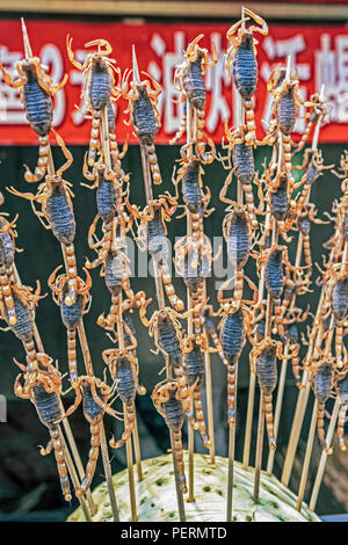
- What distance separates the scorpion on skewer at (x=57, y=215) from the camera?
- About 11.9 in from the camera.
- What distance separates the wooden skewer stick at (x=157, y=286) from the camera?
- About 13.3 in from the camera.
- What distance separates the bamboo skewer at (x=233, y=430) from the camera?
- About 13.6 in from the camera.
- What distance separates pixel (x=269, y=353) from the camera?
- About 13.3 in from the camera.
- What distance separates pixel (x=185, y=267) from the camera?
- About 13.3 in from the camera.
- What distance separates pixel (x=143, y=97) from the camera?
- About 12.5 in from the camera.
